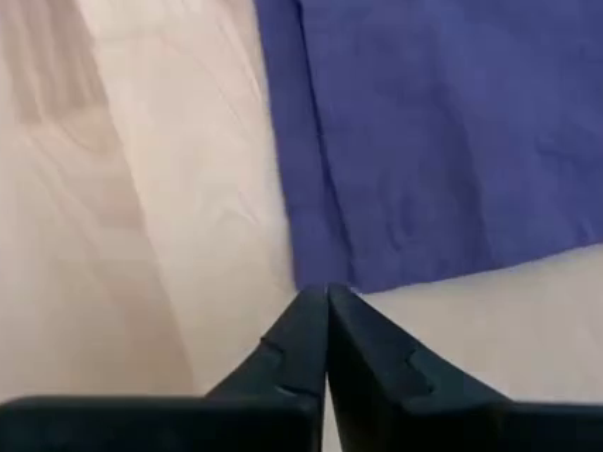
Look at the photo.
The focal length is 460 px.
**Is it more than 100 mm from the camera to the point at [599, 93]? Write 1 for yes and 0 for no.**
1

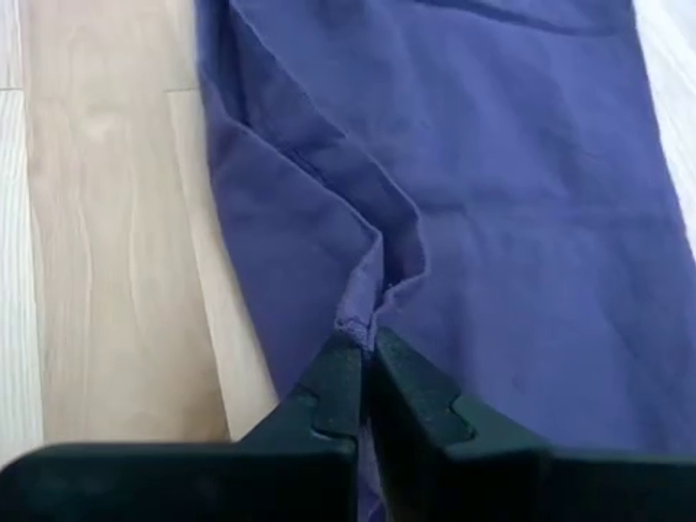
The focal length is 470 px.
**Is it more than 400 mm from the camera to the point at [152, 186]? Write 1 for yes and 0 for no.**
0

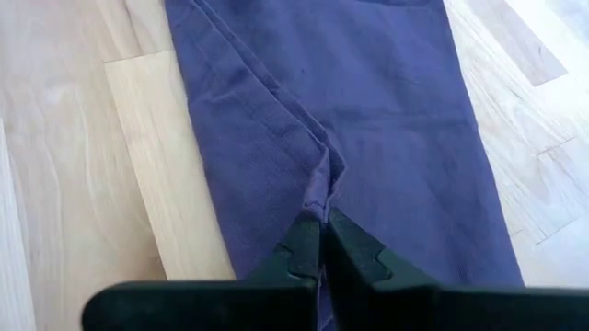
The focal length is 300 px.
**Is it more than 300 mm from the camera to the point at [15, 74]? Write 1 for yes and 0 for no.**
0

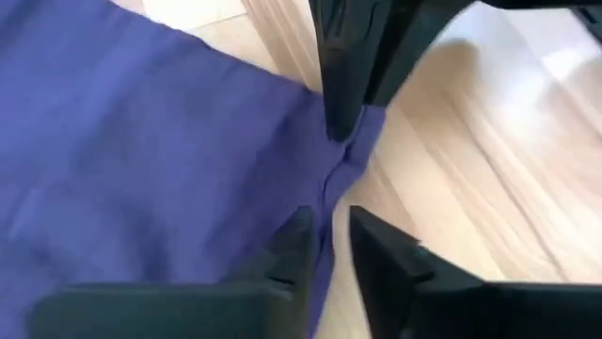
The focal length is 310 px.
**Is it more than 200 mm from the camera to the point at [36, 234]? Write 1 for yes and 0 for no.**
0

